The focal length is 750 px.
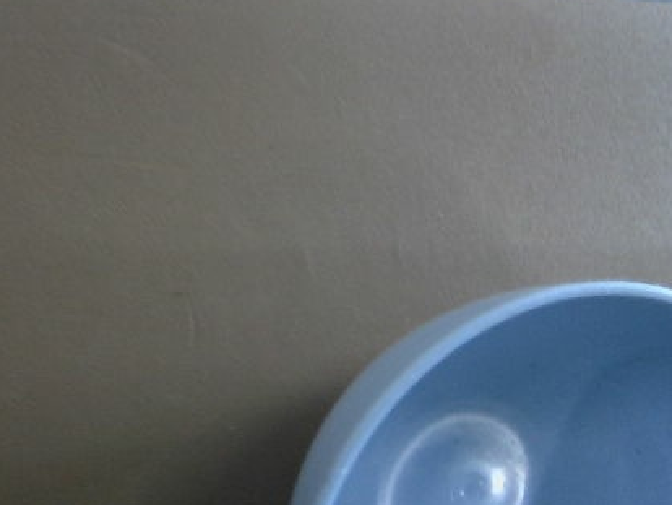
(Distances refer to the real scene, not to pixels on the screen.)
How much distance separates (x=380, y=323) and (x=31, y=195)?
9.7 centimetres

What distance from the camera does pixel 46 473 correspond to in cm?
18.2

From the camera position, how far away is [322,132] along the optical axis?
0.199m

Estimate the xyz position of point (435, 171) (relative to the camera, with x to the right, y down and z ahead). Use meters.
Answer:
(0.027, -0.023, 0.211)

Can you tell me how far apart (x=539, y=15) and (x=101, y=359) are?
0.153 meters

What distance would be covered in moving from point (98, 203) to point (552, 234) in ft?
0.422

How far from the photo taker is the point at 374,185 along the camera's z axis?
8.08 inches

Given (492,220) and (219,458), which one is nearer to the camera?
(219,458)

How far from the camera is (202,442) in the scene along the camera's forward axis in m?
0.195

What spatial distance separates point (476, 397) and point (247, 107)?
0.095m

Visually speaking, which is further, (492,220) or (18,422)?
(492,220)

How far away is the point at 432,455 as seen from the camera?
20.3 centimetres

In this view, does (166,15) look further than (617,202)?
No

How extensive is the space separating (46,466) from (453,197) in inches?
5.03

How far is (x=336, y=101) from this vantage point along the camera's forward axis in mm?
200

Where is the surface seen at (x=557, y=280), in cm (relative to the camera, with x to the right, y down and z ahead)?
(6.4, 0.8, 22.7)

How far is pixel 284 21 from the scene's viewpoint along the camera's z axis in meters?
0.193

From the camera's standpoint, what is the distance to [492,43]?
0.214 metres

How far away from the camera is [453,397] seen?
19.9 centimetres

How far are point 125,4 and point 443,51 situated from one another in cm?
8.7

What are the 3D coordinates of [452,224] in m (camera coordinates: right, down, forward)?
(0.032, -0.008, 0.214)

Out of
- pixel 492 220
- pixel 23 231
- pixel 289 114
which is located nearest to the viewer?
pixel 23 231

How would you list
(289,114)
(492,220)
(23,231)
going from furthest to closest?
(492,220)
(289,114)
(23,231)
